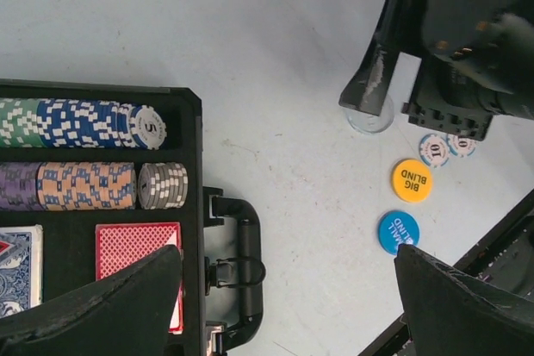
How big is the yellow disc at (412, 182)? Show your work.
Physical span ≈ 5.1 cm
Endpoints: (412, 159), (412, 202)
Span in the image = 202 − 159 = 43 px
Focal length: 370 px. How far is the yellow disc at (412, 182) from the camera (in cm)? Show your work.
Depth = focal length × physical span / span in the image = 370 × 5.1 / 43 = 43.9 cm
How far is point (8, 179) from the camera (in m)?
0.28
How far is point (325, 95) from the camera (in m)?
0.42
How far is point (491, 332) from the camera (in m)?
0.08
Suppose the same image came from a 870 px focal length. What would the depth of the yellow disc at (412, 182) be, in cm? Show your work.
Depth = focal length × physical span / span in the image = 870 × 5.1 / 43 = 103.2 cm
